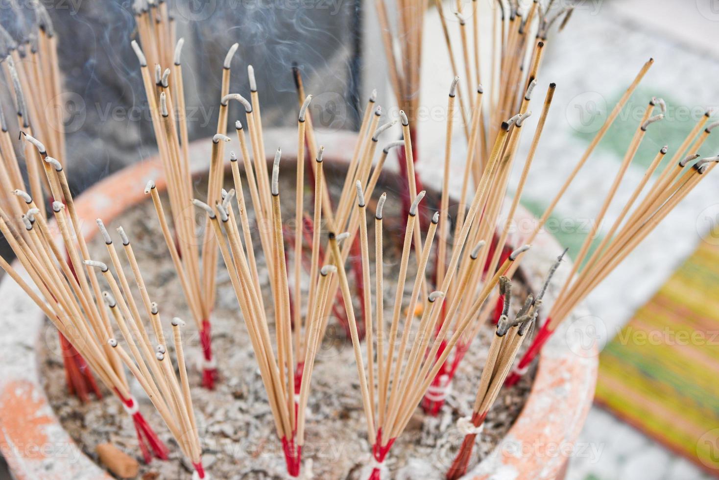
Taking depth into account, the bundle of incense sticks at x=285, y=280 and the red painted stick base at x=207, y=357 are 7.2 inches apart.
The z-distance from the camera to the burnt incense tip at x=276, y=172 is 21.2 inches.
The distance between the lens and the bundle of incense sticks at x=285, y=280 is 22.8 inches.
The distance of the burnt incense tip at x=276, y=172 from point x=220, y=387 is about 10.6 inches.
In this image, the depth of the red painted stick base at x=207, y=357 is roughly 29.0 inches.
Relative to the camera, point x=220, y=387 is deeper than point x=676, y=182 by 6.2 inches.
